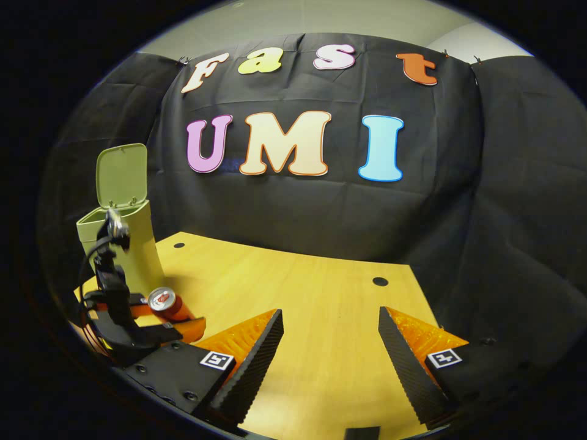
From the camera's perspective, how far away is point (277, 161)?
2.426ft

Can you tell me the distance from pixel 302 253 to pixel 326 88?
0.776 meters

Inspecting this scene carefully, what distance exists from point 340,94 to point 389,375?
3.214 ft

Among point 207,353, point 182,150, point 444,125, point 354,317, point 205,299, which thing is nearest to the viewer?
point 207,353

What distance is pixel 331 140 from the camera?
0.673 metres

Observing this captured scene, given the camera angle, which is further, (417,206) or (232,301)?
(417,206)

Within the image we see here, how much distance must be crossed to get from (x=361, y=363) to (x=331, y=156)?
0.704 m

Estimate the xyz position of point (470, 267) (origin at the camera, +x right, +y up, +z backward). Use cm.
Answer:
(70.8, -20.0, -55.5)

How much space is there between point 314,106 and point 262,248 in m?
0.672

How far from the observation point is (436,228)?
0.641m

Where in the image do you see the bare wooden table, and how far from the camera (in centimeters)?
[320, 293], 50.9 centimeters

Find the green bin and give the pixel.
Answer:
[124, 256]

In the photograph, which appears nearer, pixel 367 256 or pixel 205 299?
pixel 205 299

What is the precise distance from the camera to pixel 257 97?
720 millimetres

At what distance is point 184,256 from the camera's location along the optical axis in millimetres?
690

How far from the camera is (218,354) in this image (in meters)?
0.071

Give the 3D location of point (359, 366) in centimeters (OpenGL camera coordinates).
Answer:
(10.8, -30.5, -25.9)

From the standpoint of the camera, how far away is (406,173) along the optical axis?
61.7 cm

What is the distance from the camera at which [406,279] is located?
0.558 m
